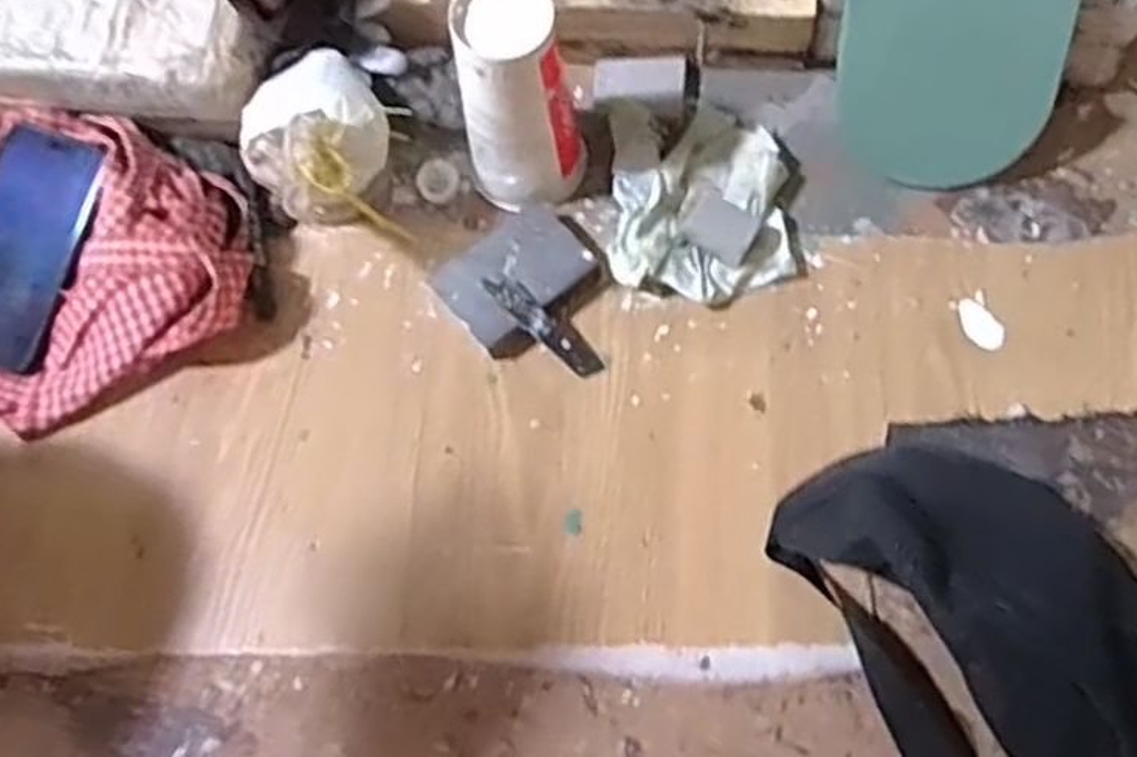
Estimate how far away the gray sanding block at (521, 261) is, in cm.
68.2
